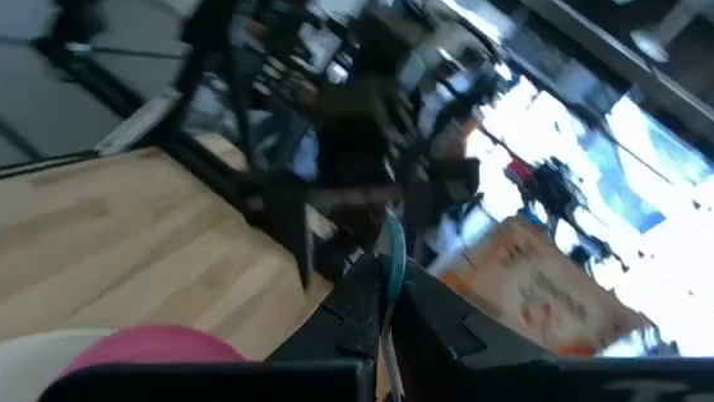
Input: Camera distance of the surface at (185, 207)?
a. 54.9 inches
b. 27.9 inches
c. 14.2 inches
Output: b
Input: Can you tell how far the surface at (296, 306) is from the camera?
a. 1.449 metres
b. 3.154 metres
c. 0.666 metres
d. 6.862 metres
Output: c
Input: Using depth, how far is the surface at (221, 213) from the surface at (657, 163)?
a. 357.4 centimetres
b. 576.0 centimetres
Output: a
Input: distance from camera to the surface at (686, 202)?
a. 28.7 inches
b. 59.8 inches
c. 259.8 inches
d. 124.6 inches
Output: d
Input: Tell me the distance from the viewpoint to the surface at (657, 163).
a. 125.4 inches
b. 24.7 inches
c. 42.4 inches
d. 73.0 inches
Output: a
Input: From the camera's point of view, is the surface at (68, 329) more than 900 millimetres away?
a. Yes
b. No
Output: b
